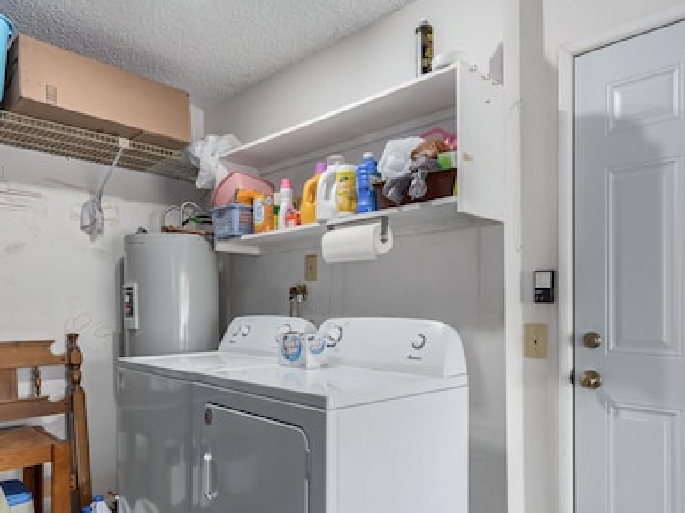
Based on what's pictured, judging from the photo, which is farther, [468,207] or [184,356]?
[184,356]

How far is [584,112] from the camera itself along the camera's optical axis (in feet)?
6.20

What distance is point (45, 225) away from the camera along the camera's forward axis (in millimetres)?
2676

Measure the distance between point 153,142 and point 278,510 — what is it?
78.8 inches

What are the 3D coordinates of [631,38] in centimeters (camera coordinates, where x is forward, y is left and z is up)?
(181, -99, 74)

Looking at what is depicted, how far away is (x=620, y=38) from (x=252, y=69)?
6.04ft

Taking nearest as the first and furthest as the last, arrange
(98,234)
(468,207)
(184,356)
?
1. (468,207)
2. (184,356)
3. (98,234)

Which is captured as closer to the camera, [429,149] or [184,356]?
[429,149]

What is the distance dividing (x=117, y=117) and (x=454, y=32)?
1.56 meters

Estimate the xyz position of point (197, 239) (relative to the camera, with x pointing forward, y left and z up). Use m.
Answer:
(2.75, 0.78, 0.08)

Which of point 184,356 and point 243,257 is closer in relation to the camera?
point 184,356

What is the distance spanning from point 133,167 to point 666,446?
2.89m

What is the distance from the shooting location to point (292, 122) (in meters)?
2.82

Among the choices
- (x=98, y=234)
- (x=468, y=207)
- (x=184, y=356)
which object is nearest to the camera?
(x=468, y=207)

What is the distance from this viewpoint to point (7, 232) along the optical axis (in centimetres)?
255

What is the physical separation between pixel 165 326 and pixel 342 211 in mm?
1237

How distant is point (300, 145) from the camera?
251 cm

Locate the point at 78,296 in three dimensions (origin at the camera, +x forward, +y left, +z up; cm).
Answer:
(274, 143, -23)

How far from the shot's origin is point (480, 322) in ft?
6.32

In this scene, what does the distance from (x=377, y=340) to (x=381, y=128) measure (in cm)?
96

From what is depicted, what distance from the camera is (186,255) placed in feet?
8.88

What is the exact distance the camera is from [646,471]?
1643 mm

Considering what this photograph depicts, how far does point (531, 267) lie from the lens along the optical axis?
1.94m
